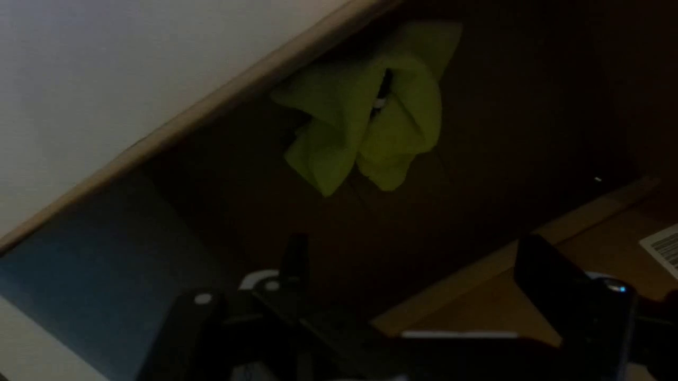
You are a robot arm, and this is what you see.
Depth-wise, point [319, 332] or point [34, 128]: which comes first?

point [319, 332]

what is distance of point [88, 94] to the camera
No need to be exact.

431 millimeters

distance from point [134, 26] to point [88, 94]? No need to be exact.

95 millimeters

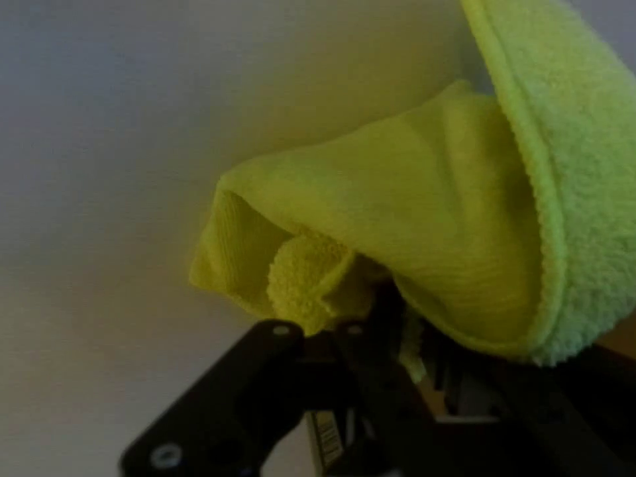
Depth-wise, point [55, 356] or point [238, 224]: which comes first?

point [238, 224]

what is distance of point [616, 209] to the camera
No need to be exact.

95 millimeters

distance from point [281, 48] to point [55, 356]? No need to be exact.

220 millimeters

